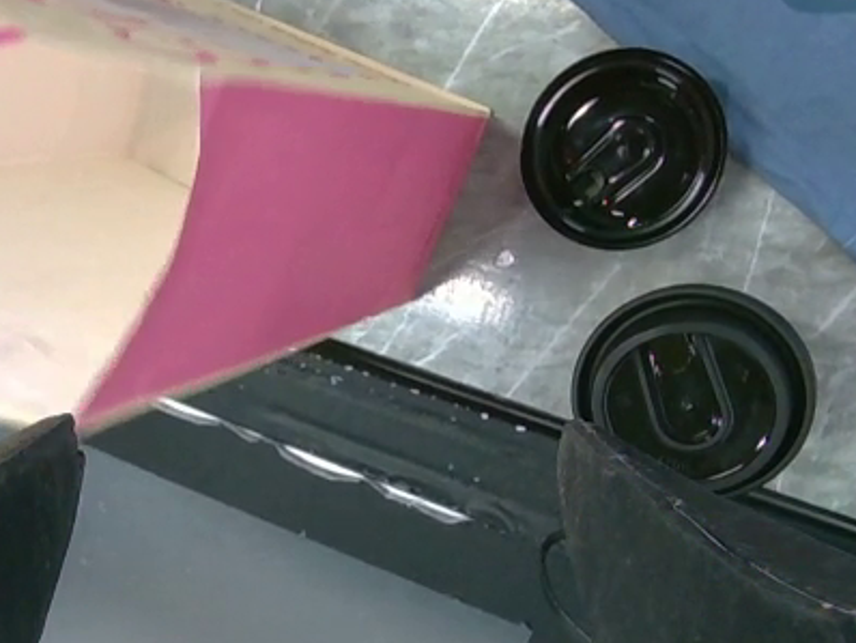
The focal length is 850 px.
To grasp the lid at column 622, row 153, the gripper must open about 87 mm.
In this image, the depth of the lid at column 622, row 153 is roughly 390 mm.
